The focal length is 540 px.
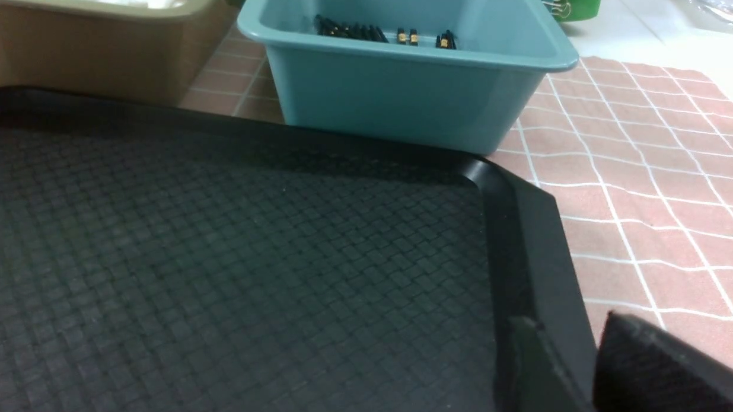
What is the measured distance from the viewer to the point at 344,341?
0.265 m

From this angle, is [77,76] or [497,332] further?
[77,76]

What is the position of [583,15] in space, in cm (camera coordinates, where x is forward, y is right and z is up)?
(65.1, 26.2, 23.0)

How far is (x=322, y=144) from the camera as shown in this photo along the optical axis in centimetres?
39.8

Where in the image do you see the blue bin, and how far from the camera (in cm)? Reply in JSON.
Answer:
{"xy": [400, 92], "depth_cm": 37.5}

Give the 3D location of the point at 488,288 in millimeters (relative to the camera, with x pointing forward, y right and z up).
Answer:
(303, 69, -47)

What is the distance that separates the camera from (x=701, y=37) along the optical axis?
0.726 m

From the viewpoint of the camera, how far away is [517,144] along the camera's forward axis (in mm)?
453

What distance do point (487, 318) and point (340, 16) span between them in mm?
419

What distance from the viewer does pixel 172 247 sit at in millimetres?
304

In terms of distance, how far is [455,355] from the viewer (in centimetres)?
26.5

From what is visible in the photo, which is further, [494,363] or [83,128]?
[83,128]

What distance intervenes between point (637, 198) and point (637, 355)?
358mm

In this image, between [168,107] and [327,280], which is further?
[168,107]

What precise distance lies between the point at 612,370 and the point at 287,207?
26.4cm

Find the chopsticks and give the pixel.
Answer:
[352,31]

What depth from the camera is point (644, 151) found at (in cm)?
46.8

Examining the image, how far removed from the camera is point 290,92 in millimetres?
384

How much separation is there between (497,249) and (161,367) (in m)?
0.194
